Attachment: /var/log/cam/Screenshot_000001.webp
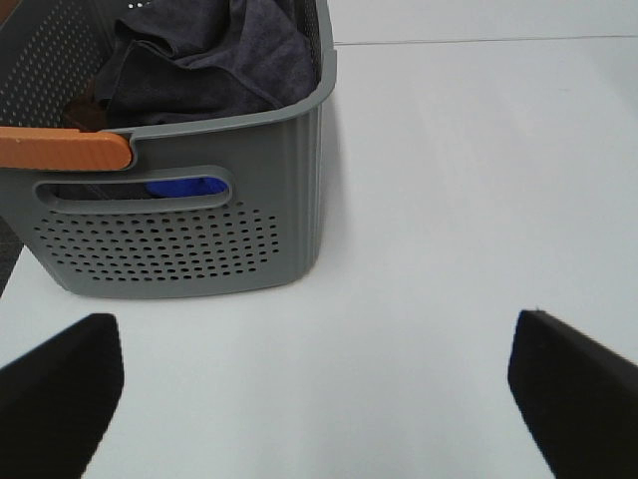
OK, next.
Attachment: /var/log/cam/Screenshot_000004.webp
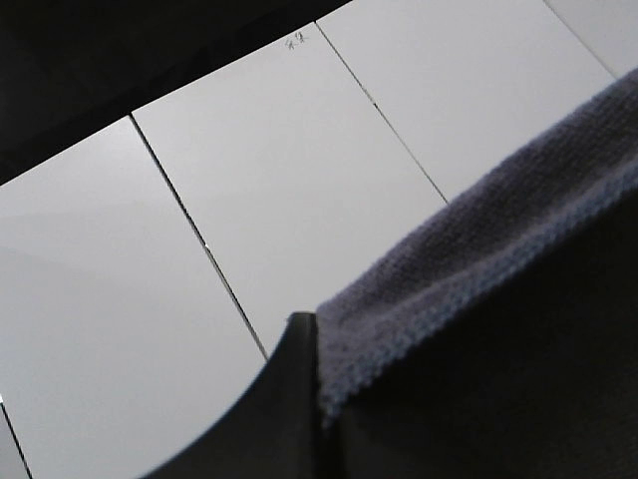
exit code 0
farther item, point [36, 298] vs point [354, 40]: Point [354, 40]
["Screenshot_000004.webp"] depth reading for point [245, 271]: 816 millimetres
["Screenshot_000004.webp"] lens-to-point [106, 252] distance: 825 millimetres
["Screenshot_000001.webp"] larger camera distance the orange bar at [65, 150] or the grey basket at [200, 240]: The grey basket
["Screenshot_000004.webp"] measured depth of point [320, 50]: 935 millimetres
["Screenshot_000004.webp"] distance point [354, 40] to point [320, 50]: 68 millimetres
